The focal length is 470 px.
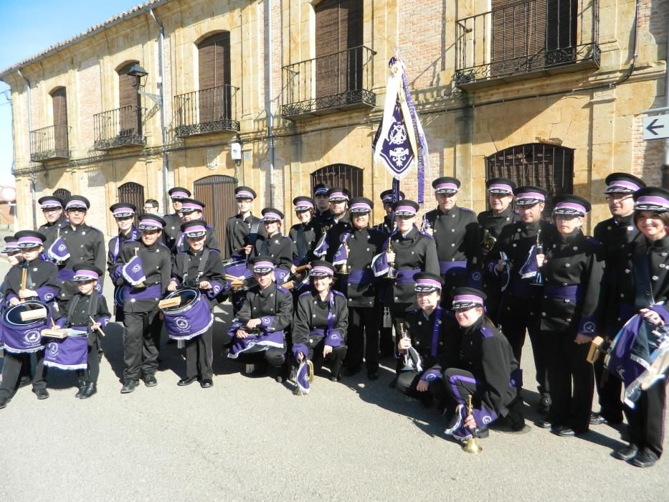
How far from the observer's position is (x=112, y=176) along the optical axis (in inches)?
708

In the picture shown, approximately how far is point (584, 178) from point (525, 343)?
11.6 feet

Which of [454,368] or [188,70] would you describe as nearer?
[454,368]

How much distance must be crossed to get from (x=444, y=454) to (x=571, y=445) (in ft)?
3.46

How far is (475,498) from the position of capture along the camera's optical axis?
10.3ft

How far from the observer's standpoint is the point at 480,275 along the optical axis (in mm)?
5211

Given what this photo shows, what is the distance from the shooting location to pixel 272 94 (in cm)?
1305

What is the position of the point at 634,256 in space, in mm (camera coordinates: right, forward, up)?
(2264, 3586, -41)

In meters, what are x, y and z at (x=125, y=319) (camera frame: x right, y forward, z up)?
(-2.31, 5.25, -0.76)

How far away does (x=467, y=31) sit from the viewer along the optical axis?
30.9ft

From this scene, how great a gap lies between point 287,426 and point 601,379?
276cm

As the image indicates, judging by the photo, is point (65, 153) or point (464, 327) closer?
point (464, 327)

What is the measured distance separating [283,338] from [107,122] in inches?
624

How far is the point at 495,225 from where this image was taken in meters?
5.07

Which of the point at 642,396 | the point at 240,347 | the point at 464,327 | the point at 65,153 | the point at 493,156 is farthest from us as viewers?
the point at 65,153

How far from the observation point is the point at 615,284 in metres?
3.84

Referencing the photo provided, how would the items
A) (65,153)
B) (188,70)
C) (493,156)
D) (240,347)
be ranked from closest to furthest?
1. (240,347)
2. (493,156)
3. (188,70)
4. (65,153)

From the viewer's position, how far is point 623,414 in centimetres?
435

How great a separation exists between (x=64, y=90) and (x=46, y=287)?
18.5 metres

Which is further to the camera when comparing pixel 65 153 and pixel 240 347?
pixel 65 153

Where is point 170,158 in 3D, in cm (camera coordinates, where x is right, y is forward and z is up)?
(-549, 1588, 311)

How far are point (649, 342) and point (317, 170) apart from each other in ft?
32.1

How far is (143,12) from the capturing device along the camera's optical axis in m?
15.7
